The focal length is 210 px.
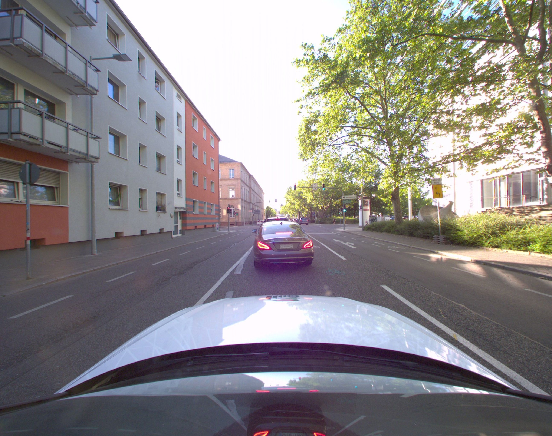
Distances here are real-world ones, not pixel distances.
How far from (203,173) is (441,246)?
21.3m

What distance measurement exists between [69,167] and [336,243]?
42.8 feet

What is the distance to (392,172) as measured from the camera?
592 inches

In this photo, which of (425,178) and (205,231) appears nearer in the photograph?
(425,178)

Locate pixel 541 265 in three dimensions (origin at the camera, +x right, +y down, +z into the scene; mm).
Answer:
(7719, 1406, 6090)

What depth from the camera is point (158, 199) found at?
48.4 feet

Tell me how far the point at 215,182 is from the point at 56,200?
18701 millimetres

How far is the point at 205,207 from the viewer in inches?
914

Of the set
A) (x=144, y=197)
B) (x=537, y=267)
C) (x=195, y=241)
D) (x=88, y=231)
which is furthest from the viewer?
(x=195, y=241)

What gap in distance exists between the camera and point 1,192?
260 inches

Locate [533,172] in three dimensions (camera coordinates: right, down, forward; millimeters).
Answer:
(9233, -1578, 7526)

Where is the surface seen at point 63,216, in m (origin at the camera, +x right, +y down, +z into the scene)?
(-8.43, -0.01, 8.04)

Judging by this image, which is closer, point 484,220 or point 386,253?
point 386,253

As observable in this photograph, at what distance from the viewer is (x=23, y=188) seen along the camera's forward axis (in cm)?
710

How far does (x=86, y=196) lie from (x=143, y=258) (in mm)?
3670

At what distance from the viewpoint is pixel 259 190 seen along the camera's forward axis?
254 ft

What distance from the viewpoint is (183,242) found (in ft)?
46.9

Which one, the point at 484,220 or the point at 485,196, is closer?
the point at 484,220

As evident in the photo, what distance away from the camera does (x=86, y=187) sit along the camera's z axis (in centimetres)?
898

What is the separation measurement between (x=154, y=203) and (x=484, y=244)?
58.8 feet

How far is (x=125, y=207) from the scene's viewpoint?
37.3 ft

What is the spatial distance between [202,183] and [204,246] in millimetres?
11853

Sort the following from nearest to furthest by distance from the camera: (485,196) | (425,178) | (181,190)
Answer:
(181,190), (425,178), (485,196)
